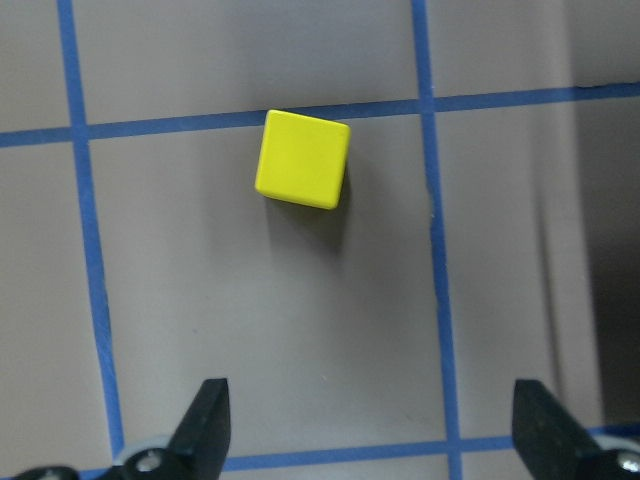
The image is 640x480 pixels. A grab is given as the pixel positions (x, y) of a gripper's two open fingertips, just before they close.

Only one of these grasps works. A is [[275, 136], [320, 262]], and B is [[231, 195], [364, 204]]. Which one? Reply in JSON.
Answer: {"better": "B", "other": "finger_hits_object"}

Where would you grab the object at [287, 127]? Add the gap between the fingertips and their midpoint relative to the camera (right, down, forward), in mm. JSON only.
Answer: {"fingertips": [[248, 156], [358, 176]], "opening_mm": 72, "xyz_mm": [-12, -49, 299]}

